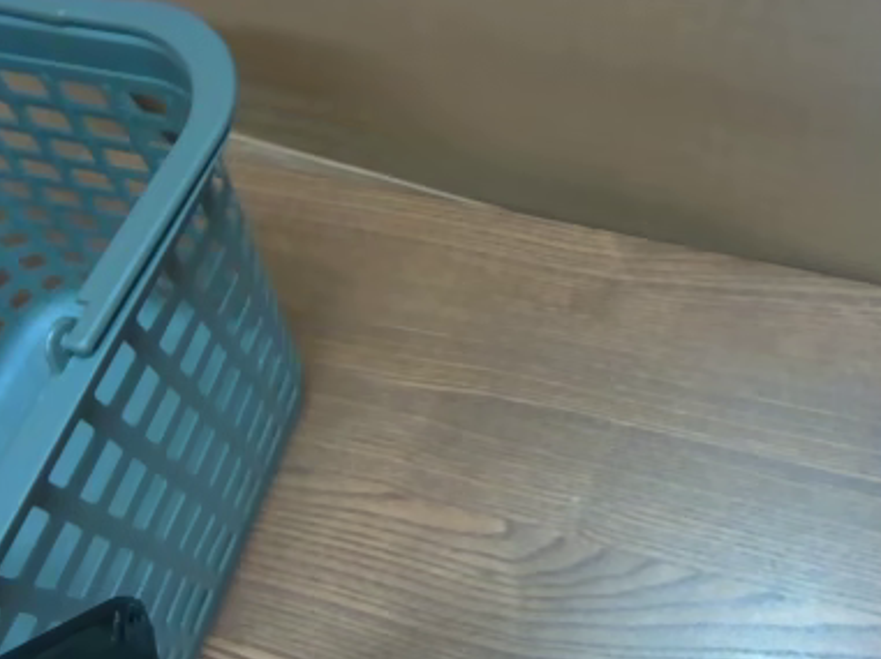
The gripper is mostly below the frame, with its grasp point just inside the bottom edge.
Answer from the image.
1. What's the approach-axis offset to the grey-blue plastic lattice basket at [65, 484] from the fingertips? Use a full sentence.
In the gripper's forward direction, the gap from the tips to the grey-blue plastic lattice basket measures 17.2 centimetres.
2. My fingers vs the grey-blue plastic lattice basket: how far apart, left to right? Use a full sentence.
With respect to the gripper tips, the lateral displacement of the grey-blue plastic lattice basket is 18.6 centimetres to the left.
